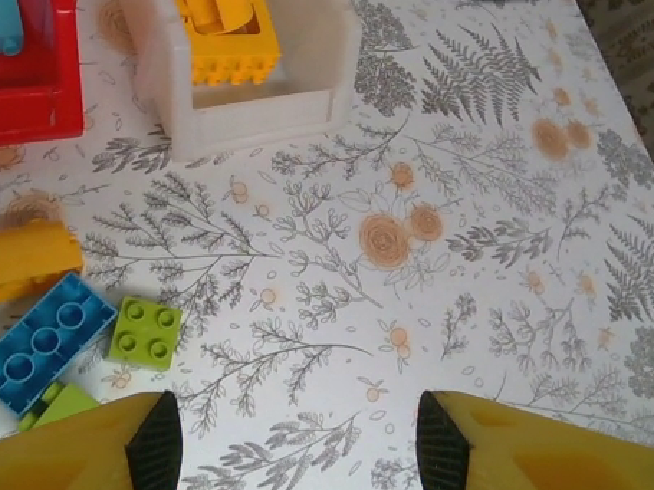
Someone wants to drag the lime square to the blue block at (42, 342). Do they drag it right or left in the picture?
left
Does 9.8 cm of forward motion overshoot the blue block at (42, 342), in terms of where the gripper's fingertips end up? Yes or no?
no
